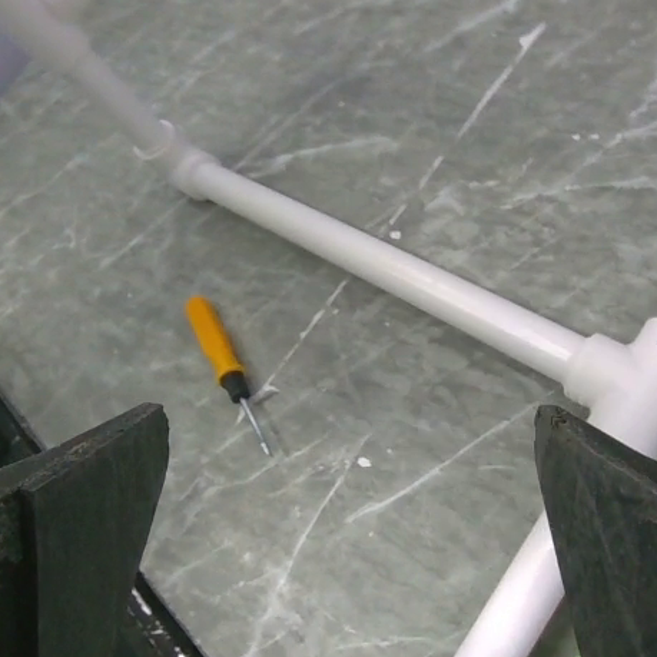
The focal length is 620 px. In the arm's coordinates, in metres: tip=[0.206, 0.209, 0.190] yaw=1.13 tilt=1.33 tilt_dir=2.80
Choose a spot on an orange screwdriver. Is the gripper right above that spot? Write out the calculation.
Orange screwdriver: at (202, 315)
Going straight down, the gripper lands at: (502, 527)
Error right in the image ≈ -0.178 m
Error up in the image ≈ 0.141 m
Image right, in the arm's axes = (cos(yaw), sin(yaw)) = (cos(1.13), sin(1.13)) = (0.427, 0.904)
Image up, in the arm's axes = (-sin(yaw), cos(yaw)) = (-0.904, 0.427)
Move = error right × image right + error up × image up = -0.178 × (0.427, 0.904) + 0.141 × (-0.904, 0.427) = (-0.203, -0.101) m
New position = tip + move = (0.206, 0.209) + (-0.203, -0.101) = (0.003, 0.108) m
Length of the move = √((-0.203)² + (-0.101)²) = 0.227 m
Lined up (within 0.02 m)? 0.227 ≥ 0.02, so no
